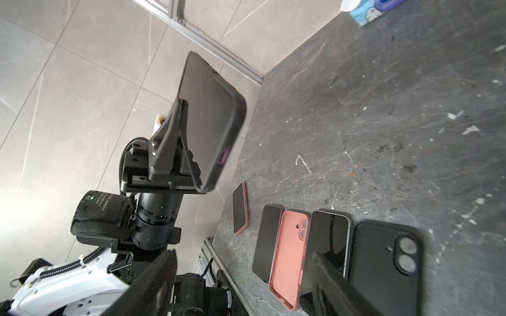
(1) With respect to the pink case at pixel [285, 279], is the dark phone case at pixel [387, 287] on the right or the left as seen in the photo?
Solution: right
(2) Looking at the pink case at pixel [285, 279], would the dark phone case at pixel [387, 287] have to come closer to the camera or go farther from it to end up there?
Solution: farther
